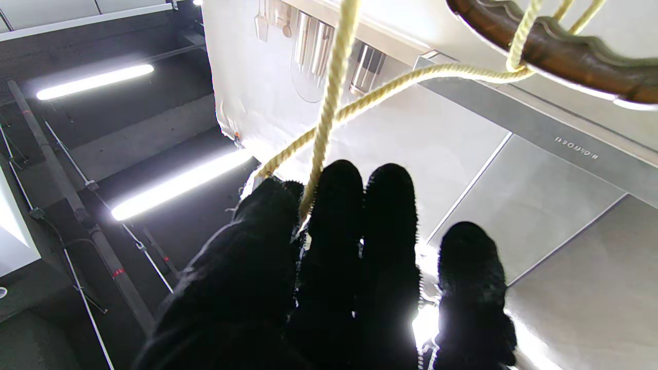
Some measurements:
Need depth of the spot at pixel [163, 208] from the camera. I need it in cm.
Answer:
about 312.5 centimeters
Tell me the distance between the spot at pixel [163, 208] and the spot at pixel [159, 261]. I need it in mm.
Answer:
about 594 millimeters
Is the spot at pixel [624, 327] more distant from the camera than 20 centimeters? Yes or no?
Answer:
yes
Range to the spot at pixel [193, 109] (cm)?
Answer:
about 360.4 centimeters
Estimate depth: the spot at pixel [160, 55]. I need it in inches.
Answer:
about 151.2 inches
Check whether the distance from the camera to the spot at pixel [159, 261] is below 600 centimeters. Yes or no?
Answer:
yes
